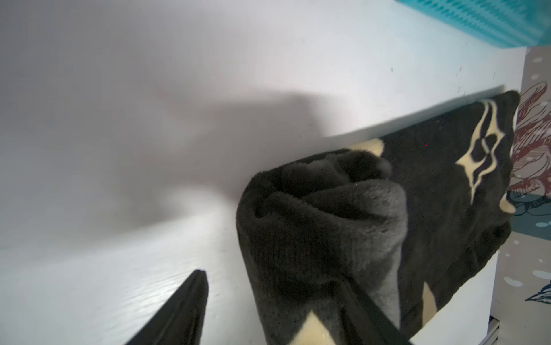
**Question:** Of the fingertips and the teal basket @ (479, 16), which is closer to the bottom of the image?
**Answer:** the fingertips

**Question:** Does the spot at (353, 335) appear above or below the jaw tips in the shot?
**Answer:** below

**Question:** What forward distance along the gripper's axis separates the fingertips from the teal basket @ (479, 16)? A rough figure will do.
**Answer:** approximately 0.18 m

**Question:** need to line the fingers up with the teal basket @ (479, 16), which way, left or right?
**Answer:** right

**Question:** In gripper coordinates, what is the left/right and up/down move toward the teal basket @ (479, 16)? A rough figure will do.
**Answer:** right: 0.21 m, up: 0.13 m

